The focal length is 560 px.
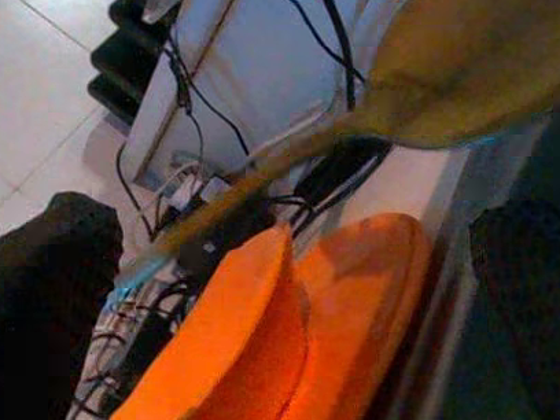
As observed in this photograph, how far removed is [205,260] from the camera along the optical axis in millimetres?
691

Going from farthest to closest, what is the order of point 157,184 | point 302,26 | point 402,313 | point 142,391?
point 157,184
point 302,26
point 142,391
point 402,313

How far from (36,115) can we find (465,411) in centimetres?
80.8

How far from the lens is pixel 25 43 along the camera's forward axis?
871mm

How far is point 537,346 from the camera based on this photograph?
0.270ft

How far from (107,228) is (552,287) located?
0.069 meters

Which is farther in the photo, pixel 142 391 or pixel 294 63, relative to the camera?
pixel 294 63

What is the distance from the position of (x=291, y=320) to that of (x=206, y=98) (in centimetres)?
39.2

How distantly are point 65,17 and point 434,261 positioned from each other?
0.855m

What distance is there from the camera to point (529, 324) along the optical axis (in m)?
0.085

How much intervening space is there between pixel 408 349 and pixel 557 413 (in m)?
0.171

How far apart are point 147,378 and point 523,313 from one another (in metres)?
0.360

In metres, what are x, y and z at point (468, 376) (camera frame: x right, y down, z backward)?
(0.075, 0.066, -0.223)

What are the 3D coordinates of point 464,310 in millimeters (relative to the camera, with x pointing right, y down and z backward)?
(78, 42, -237)

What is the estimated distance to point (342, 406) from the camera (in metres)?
0.245

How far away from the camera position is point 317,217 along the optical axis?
531 millimetres

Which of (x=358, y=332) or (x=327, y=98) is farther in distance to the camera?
(x=327, y=98)

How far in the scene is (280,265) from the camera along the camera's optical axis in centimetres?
28.1

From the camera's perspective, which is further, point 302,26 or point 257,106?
point 257,106

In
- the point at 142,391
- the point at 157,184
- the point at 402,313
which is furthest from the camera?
the point at 157,184

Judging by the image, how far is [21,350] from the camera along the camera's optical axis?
2.68 inches

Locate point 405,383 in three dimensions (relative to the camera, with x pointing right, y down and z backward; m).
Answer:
(0.051, 0.071, -0.231)

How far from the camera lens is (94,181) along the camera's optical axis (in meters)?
0.851
